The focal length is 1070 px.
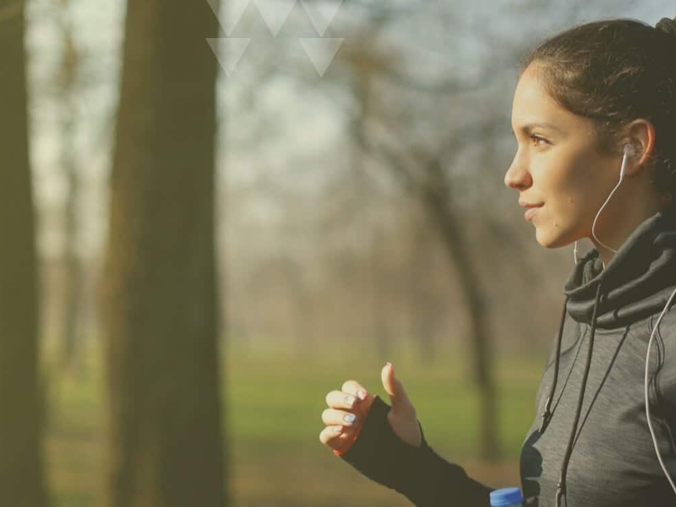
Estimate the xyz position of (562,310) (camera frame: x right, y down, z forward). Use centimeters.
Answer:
(41, 10, 197)

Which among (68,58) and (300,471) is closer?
(68,58)

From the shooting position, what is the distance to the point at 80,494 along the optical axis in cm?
1349

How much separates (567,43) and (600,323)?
0.46 m

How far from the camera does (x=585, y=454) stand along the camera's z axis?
1.64 m

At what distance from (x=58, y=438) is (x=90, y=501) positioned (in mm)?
6819

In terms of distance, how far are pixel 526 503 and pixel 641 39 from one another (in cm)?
80

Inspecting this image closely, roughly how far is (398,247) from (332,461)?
6.07 metres

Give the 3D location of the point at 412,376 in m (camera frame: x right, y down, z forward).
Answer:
(2.85, 4.70, 40.84)

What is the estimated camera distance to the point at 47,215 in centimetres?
2997

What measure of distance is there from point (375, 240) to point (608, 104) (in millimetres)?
22094

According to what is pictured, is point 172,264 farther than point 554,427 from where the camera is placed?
Yes

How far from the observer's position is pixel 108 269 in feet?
17.6

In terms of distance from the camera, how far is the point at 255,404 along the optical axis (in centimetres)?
3235

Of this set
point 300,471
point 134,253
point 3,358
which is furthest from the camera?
point 300,471

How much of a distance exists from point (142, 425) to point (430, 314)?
3032 centimetres

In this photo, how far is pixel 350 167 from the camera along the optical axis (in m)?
16.5

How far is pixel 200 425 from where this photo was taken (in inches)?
212

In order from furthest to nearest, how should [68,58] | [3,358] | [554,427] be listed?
1. [68,58]
2. [3,358]
3. [554,427]

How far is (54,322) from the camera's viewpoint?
44.7m

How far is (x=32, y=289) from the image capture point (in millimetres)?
7837

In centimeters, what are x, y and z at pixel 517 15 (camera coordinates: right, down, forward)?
(211, -279, 1260)

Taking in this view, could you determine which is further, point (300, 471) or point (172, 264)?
point (300, 471)
